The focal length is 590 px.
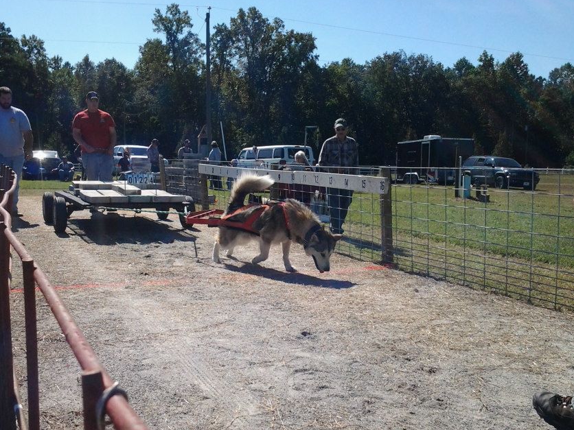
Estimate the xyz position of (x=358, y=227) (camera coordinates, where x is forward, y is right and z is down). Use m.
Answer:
(9.91, 1.19, 0.21)

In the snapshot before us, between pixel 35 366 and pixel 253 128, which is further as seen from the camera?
pixel 253 128

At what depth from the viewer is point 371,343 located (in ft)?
15.3

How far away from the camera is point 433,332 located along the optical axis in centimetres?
500

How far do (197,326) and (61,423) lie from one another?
6.10 ft

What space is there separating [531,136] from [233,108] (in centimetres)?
2751

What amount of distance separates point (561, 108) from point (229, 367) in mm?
56103

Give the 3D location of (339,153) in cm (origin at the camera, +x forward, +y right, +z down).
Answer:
(1076, 95, -110)

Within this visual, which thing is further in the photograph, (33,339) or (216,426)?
(216,426)

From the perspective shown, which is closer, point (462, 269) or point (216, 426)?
point (216, 426)

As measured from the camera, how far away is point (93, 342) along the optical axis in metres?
4.46

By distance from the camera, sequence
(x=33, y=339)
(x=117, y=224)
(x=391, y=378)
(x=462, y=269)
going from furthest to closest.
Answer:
1. (x=117, y=224)
2. (x=462, y=269)
3. (x=391, y=378)
4. (x=33, y=339)

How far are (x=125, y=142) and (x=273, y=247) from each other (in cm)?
5308

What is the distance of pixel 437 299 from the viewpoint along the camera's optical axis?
6201 mm

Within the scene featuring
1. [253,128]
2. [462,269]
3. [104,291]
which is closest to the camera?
[104,291]

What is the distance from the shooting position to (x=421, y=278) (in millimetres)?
7268

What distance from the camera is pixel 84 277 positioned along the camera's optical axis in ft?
22.0

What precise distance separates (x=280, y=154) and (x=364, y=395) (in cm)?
2473

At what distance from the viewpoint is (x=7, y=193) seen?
11.7ft

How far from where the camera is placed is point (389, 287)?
21.9ft

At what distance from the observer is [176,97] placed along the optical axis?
54.6 meters

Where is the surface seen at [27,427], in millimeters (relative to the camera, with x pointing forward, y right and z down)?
(2827, -1256, 1029)

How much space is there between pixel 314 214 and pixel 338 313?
95.4 inches
